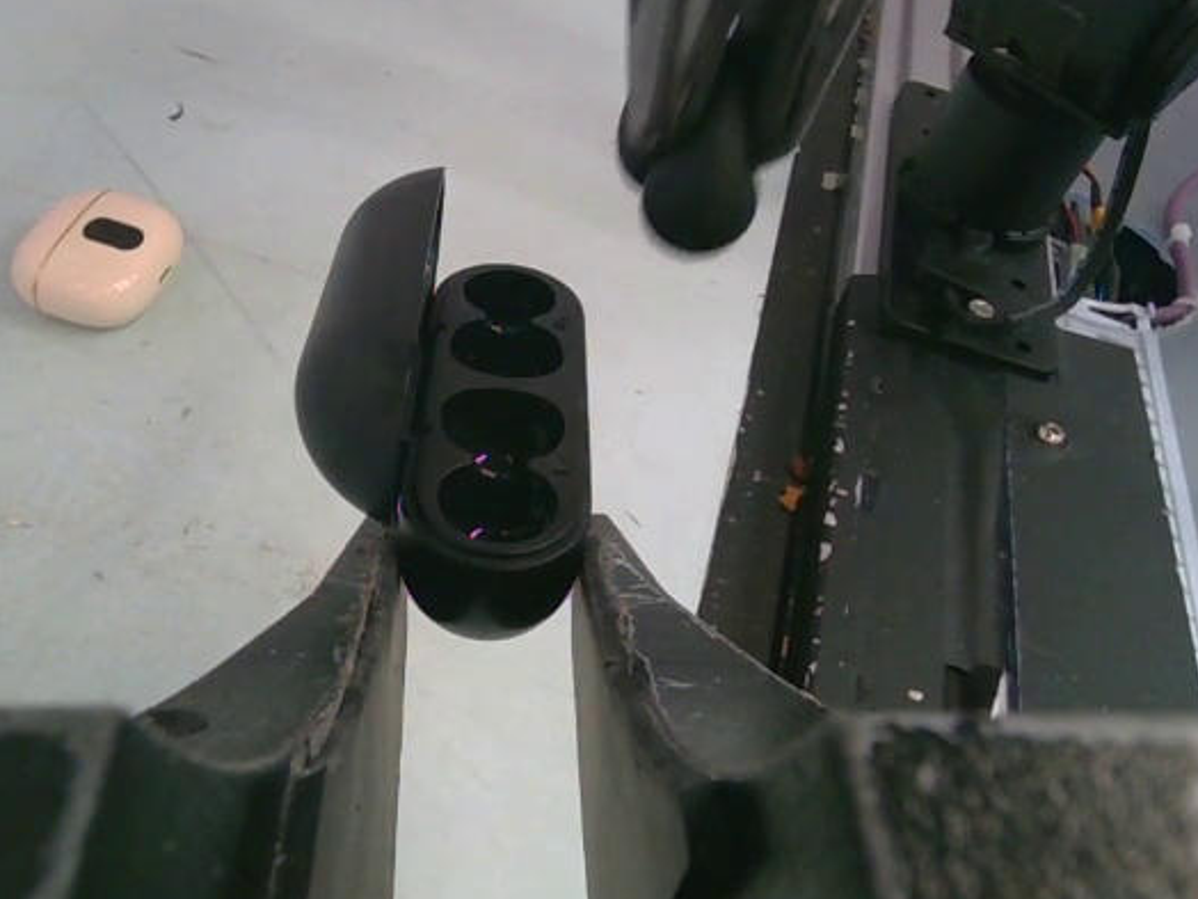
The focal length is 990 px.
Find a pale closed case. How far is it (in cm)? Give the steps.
Location: (94, 259)
Endpoints: (57, 320), (133, 195)
Size in the image = √((133 − 57)² + (320 − 195)²) = 146 px
True size ≈ 5.0 cm
Distance = focal length × true size / size in the image = 990 × 5.0 / 146 = 33.9 cm
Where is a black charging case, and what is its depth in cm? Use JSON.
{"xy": [497, 387], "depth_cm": 13.1}
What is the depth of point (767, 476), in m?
0.335
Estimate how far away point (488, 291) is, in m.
0.153
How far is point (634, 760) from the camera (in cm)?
7.3
